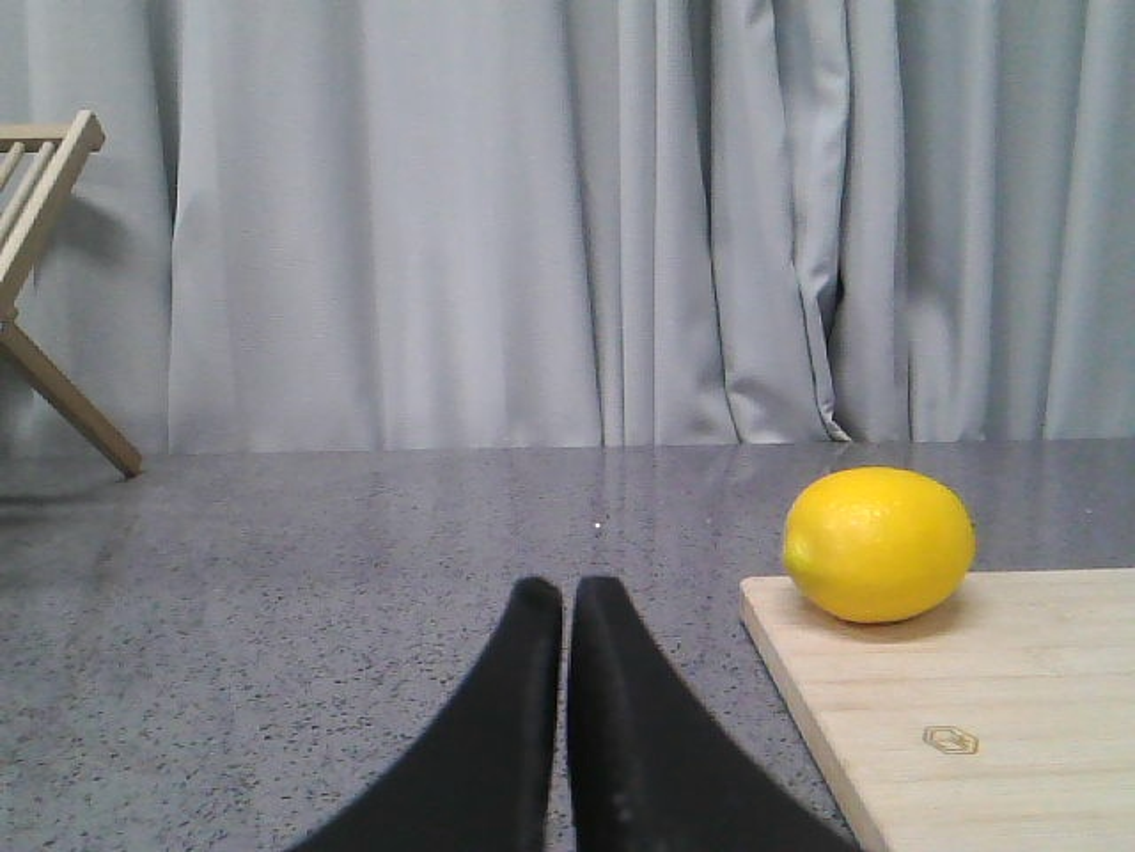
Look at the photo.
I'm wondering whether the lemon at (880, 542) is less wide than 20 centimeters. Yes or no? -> Yes.
